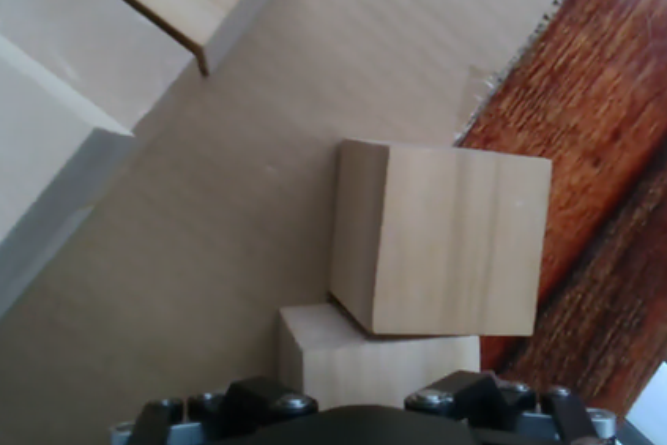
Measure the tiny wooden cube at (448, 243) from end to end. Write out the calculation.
True size ≈ 7.5 cm
Opposite edges: (335, 234), (541, 251)
Apparent size = sqrt((541 - 335)^2 + (251 - 234)^2) = 207 px
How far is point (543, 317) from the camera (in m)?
0.303
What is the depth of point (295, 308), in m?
0.275
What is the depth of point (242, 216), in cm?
27.3
